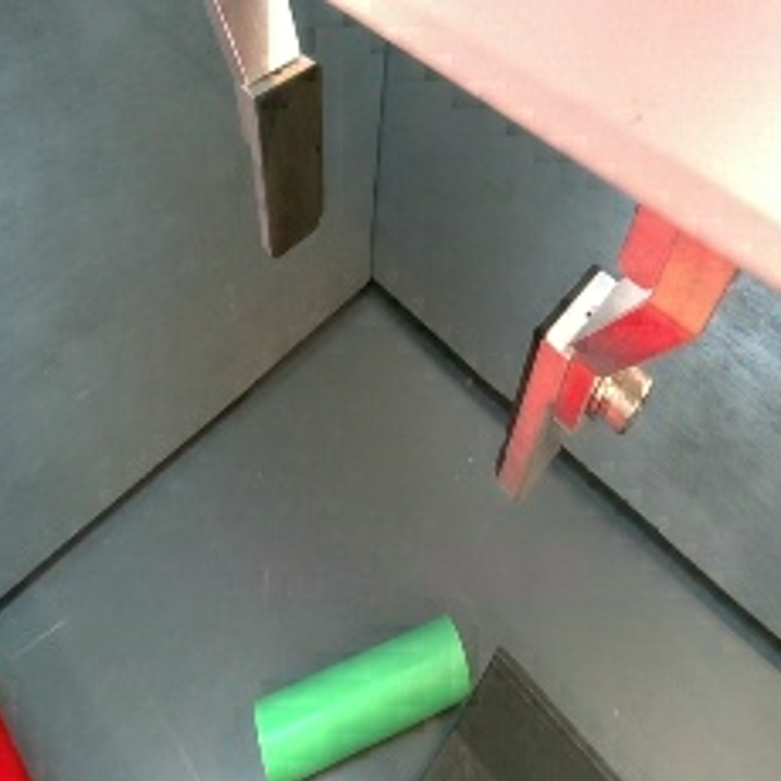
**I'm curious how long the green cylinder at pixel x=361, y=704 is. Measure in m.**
I'd put the green cylinder at pixel x=361, y=704 at 0.100 m.

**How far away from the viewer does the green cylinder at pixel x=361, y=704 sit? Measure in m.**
Close to 0.243 m.

